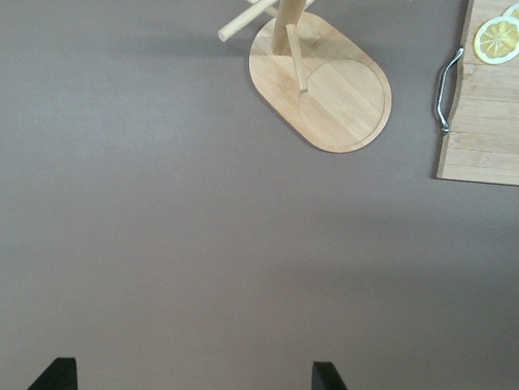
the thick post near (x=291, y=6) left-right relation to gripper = right
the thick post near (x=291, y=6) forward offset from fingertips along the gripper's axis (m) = 0.24
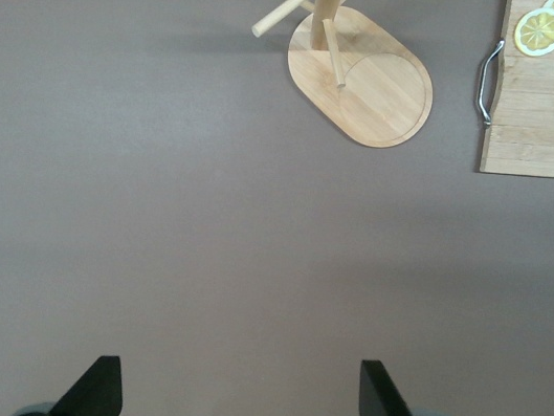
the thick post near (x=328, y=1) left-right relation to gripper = right
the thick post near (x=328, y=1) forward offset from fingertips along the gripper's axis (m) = 0.25
